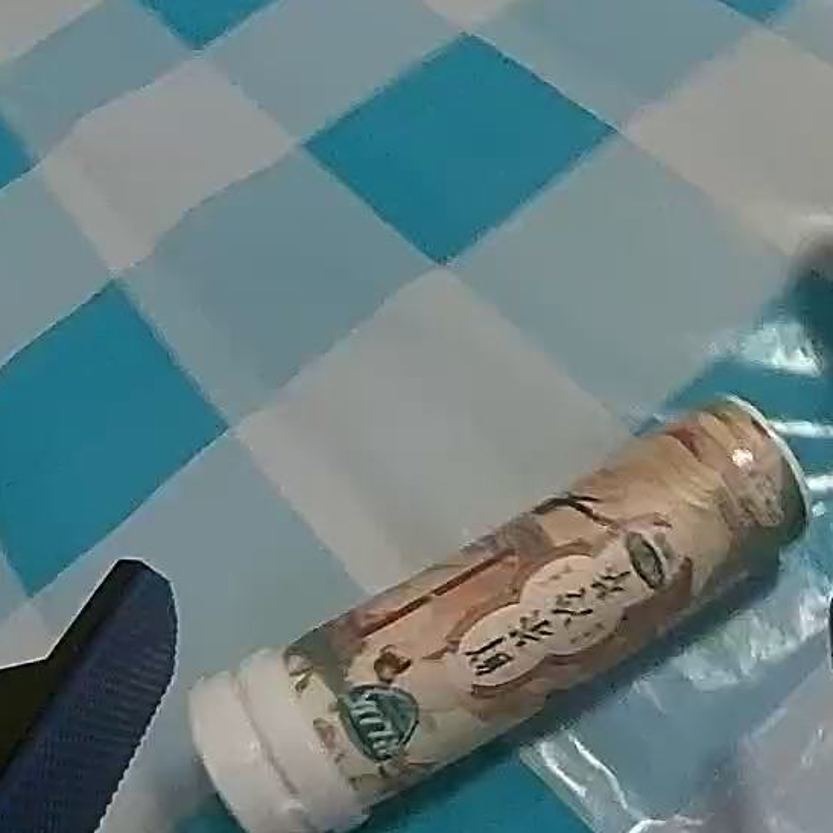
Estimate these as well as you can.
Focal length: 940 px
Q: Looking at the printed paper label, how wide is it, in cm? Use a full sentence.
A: The span of the printed paper label from edge to edge is 2.7 cm.
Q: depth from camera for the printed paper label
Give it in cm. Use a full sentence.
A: Measured from the camera, the printed paper label is 13.1 cm away.
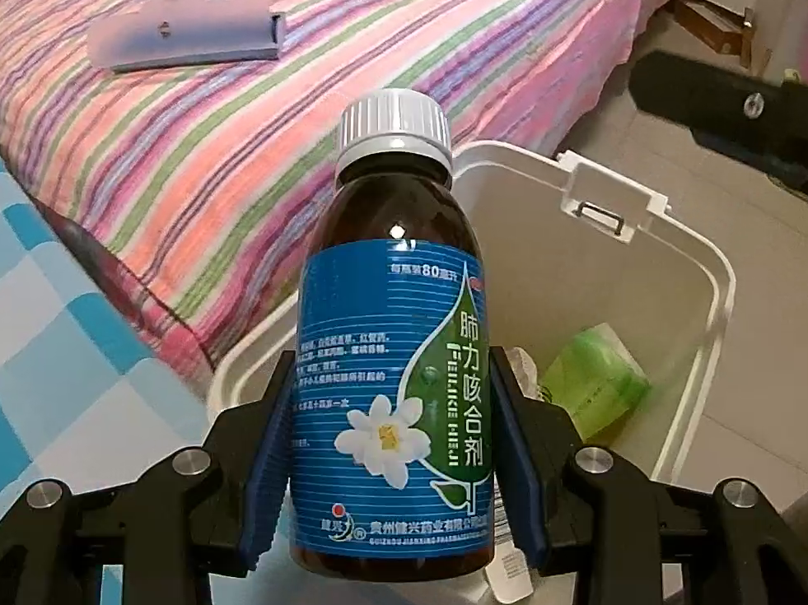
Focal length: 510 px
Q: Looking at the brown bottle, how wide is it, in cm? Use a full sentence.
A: The span of the brown bottle from edge to edge is 3.8 cm.
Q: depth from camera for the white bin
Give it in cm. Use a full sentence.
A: Measured from the camera, the white bin is 23.0 cm away.
